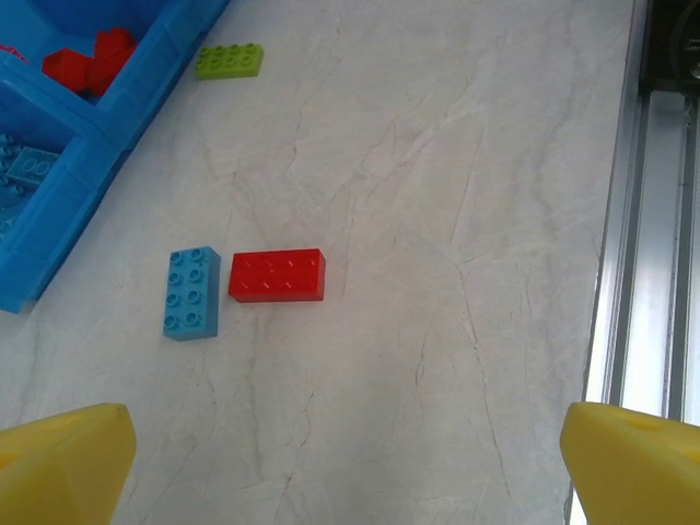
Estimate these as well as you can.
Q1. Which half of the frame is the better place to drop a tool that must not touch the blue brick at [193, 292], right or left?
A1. right

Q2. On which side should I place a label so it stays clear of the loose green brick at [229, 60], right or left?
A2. right

